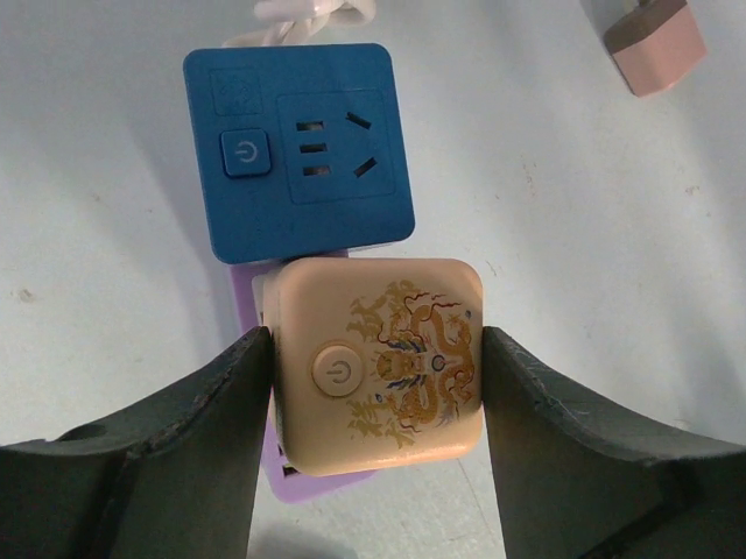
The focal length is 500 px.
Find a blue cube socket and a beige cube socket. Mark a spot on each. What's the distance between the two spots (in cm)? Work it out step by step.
Blue cube socket: pixel (295, 117), depth ~ 14.1 cm
Beige cube socket: pixel (371, 319), depth ~ 12.8 cm
Difference across the image ~ 6.0 cm
Depth difference = 14.1 - 12.8 = 1.3 cm
Straight-line distance = sqrt(difference across the image**2 + depth difference**2) = sqrt(6.0**2 + 1.3**2) = 6.1 cm
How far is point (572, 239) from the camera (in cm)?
28.6
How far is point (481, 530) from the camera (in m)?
0.270
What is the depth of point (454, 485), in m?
0.264
